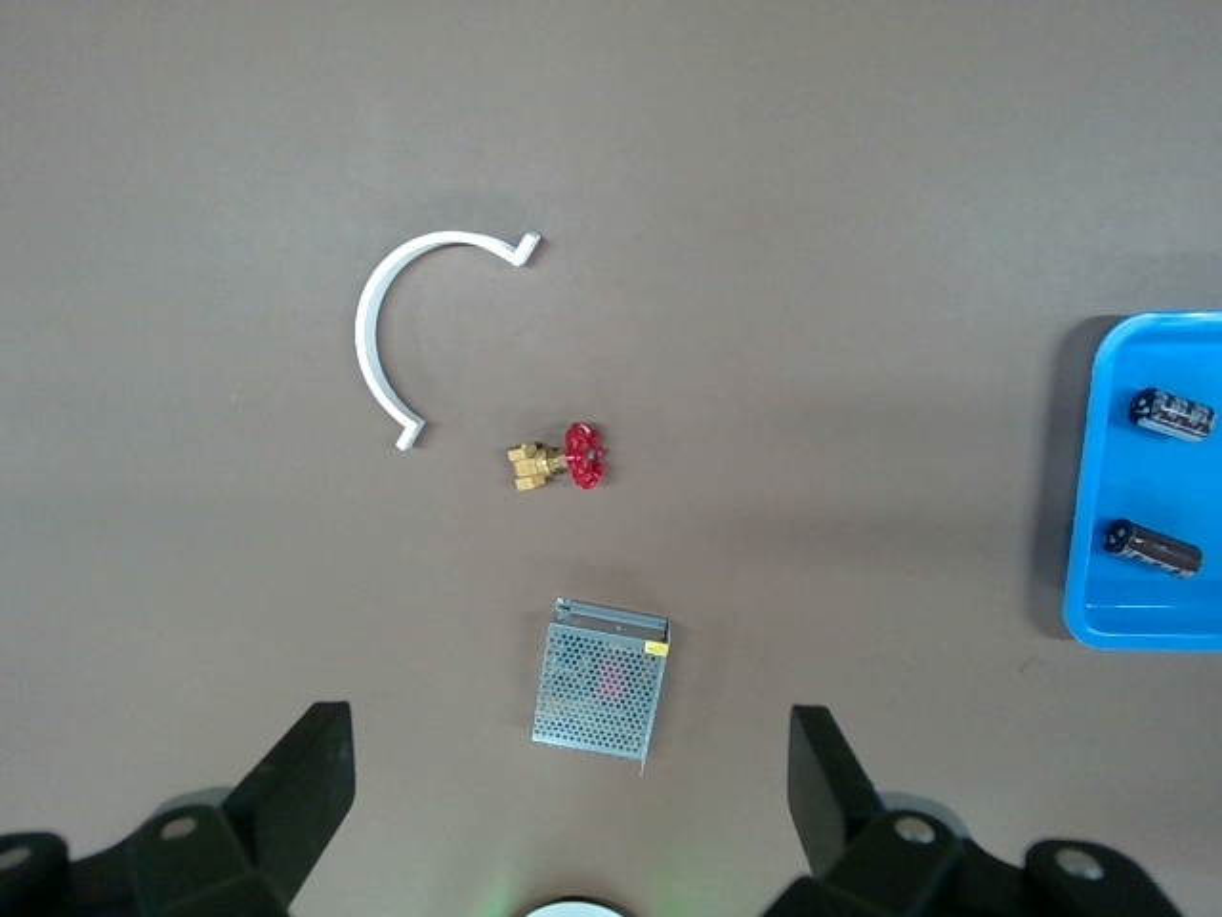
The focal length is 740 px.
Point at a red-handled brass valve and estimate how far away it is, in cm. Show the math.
Location: (537, 463)
Edge pixels: (508, 457), (604, 455)
Size in pixels = sqrt((604 - 508)^2 + (457 - 455)^2) = 96 px
Physical size: about 7.6 cm
Depth = focal length * physical size / size in pixels = 740 * 7.6 / 96 = 58.6 cm
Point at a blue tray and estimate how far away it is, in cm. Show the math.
Location: (1152, 478)
Edge pixels: (1142, 316), (1142, 648)
Size in pixels = 648 - 316 = 332 px
Physical size: about 26.1 cm
Depth = focal length * physical size / size in pixels = 740 * 26.1 / 332 = 58.2 cm
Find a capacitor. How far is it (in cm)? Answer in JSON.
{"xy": [1127, 539], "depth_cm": 56.7}
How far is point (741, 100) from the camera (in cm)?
54.6
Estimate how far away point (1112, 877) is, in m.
0.093
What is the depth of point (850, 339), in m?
0.577
